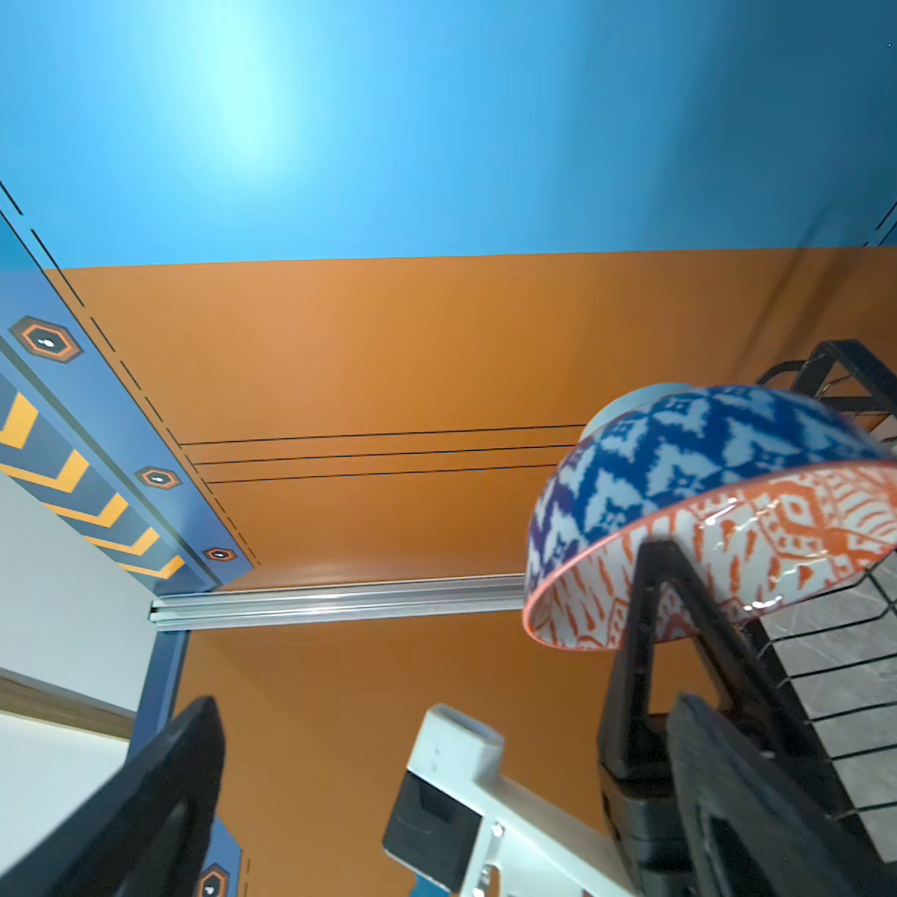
Determine whether the orange-white diamond bowl near x=716, y=481 is positioned to the right of the gripper in the frame. Yes or no?
Yes.

I need the approach-axis distance from the fingertips to the orange-white diamond bowl near x=716, y=481.
5.8 centimeters.

wrist cam: the orange-white diamond bowl near x=716, y=481 above or below the jaws' center line, how far
1.3 centimeters up.

